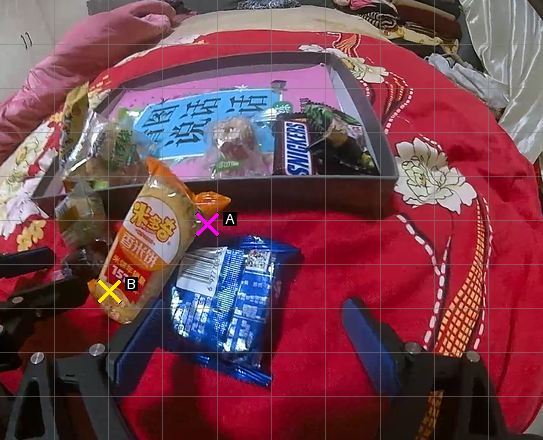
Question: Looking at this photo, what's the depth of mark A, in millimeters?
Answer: Approximately 135 millimeters.

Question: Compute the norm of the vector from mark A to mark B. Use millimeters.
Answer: Close to 70 millimeters.

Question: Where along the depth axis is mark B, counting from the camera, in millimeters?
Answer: Looks like 105 millimeters.

